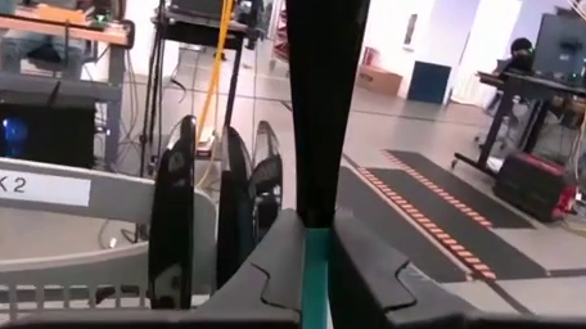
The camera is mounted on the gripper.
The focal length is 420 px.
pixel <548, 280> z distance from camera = 92.6 in
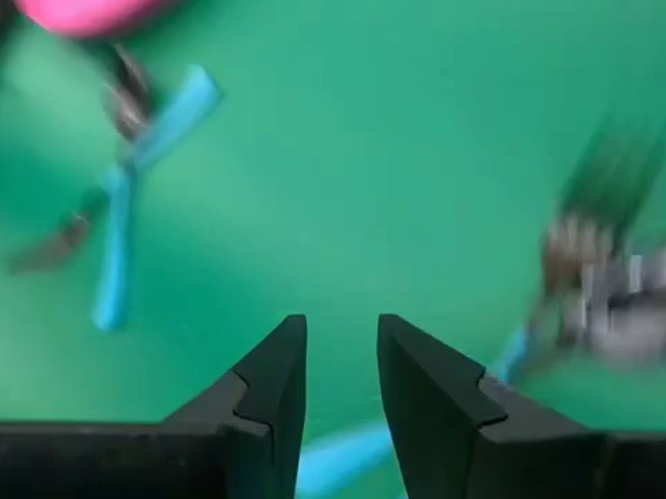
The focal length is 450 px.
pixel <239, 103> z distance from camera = 10.2 in
